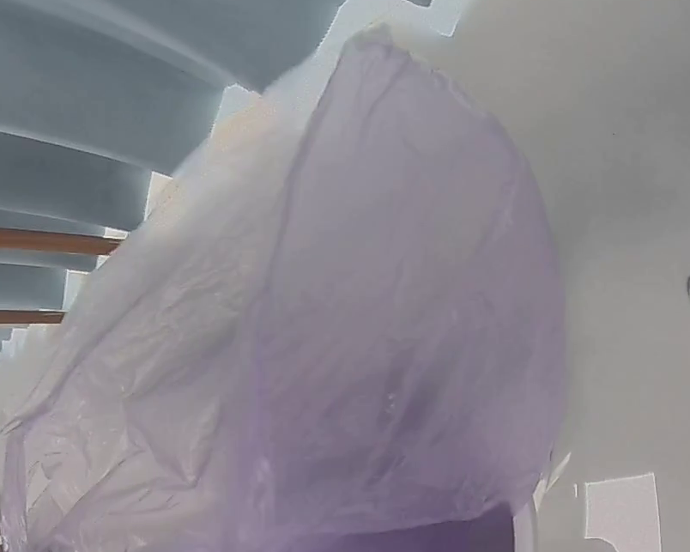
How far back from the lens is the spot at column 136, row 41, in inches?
20.4
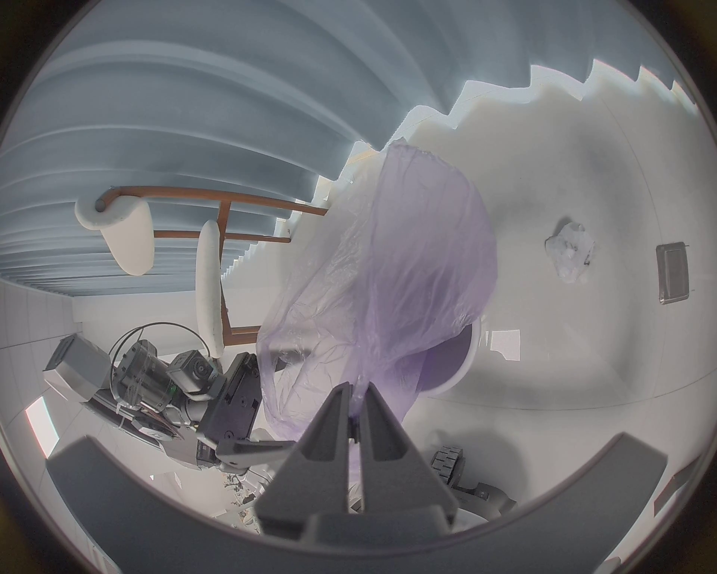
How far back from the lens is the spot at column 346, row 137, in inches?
21.4
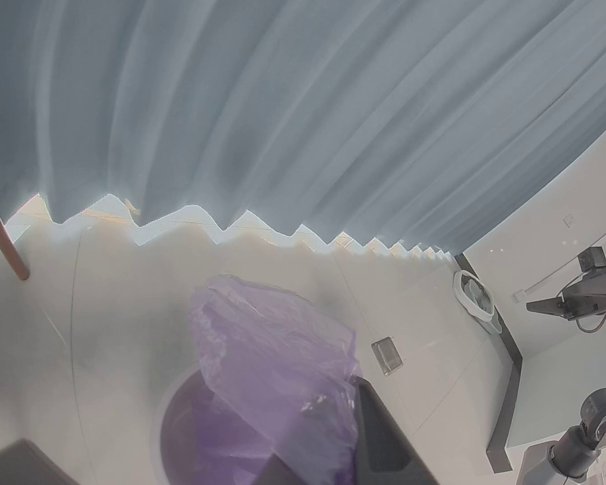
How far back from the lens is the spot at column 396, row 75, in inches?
17.0
